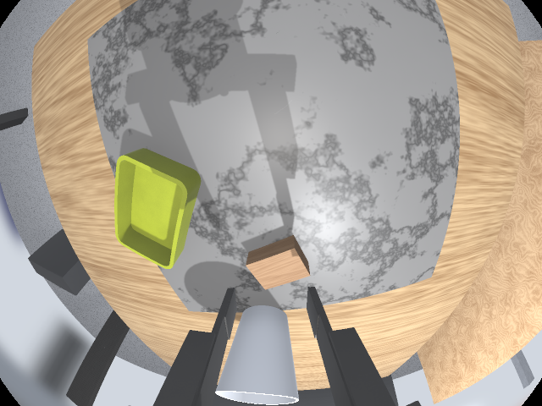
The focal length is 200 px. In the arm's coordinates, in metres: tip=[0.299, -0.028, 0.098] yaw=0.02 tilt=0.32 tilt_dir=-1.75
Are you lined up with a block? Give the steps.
Block: at (278, 263)
Where the gripper would land: (273, 266)
Gap right in the image ~ 0.004 m
Gap up in the image ~ 0.004 m
Image right, in the arm's axes = (cos(yaw), sin(yaw)) = (cos(0.02), sin(0.02)) = (1.000, 0.020)
Image up, in the arm's axes = (-sin(yaw), cos(yaw)) = (-0.020, 1.000)
Move = gap right * image right + gap up * image up = 0.004 * (1.000, 0.020) + 0.004 * (-0.020, 1.000) = (0.004, 0.004) m
New position = tip + move = (0.299, -0.028) + (0.004, 0.004) = (0.303, -0.024) m
Length of the move = sqrt(0.004**2 + 0.004**2) = 0.006 m
Lined up (within 0.02 m)? 0.006 < 0.02, so yes
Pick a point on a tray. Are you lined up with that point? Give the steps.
Tray: at (154, 205)
Where the gripper would land: (273, 266)
Gap right in the image ~ -0.113 m
Gap up in the image ~ 0.050 m
Image right, in the arm's axes = (cos(yaw), sin(yaw)) = (cos(0.02), sin(0.02)) = (1.000, 0.020)
Image up, in the arm's axes = (-sin(yaw), cos(yaw)) = (-0.020, 1.000)
Move = gap right * image right + gap up * image up = -0.113 * (1.000, 0.020) + 0.050 * (-0.020, 1.000) = (-0.114, 0.048) m
New position = tip + move = (0.299, -0.028) + (-0.114, 0.048) = (0.185, 0.020) m
Length of the move = sqrt((-0.114)**2 + 0.048**2) = 0.124 m
Lined up (within 0.02 m)? 0.124 >= 0.02, so no
